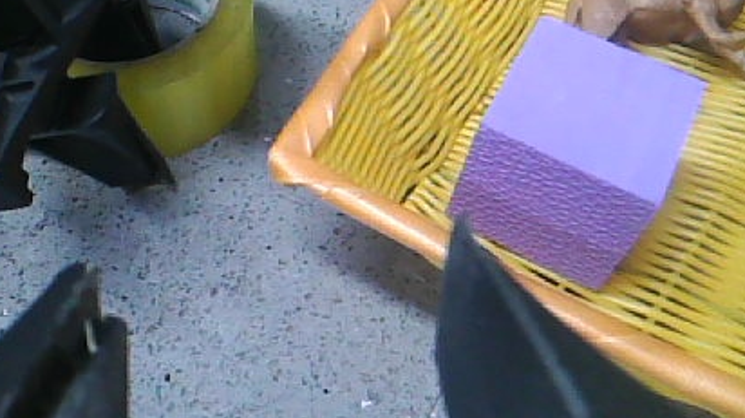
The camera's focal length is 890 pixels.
What's the approach distance from the fingertips to the small brown toy animal located at column 688, row 0? I need it in cm. Digits only.
27.2
What forward distance along the gripper's axis separates the fingertips from the tape? I need it in cm. Digits only.
23.1
Does reaching the purple block mean moving the hand left or right?
right
gripper has to go left to reach the yellow basket located at column 724, row 306? (yes/no)
no
Can you confirm the tape lies to the right of the end effector? (yes/no)
no
Along the direction of approach, how far does the purple block lie ahead of the tips? I need it in cm. Digits only.
16.0
